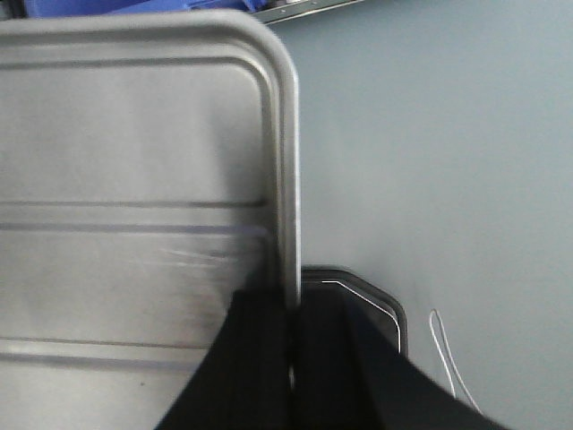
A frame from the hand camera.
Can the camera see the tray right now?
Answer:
Yes.
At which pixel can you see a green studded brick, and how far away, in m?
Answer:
Not in frame.
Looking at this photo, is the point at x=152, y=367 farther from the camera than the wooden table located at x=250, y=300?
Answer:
No wooden table visible.
